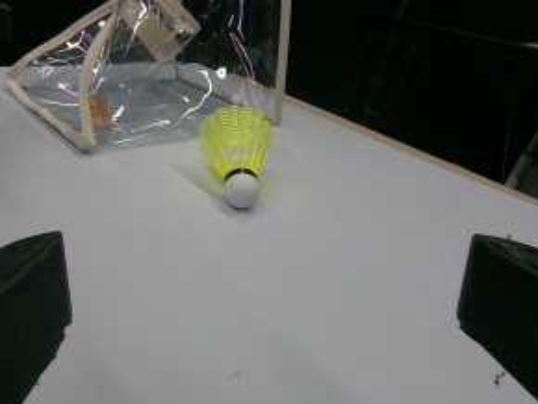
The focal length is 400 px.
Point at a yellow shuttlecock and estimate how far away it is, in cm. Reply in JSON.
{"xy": [234, 138], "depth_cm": 32.5}
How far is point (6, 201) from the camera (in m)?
0.277
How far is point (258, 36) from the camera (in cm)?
46.0
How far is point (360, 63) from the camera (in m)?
1.809
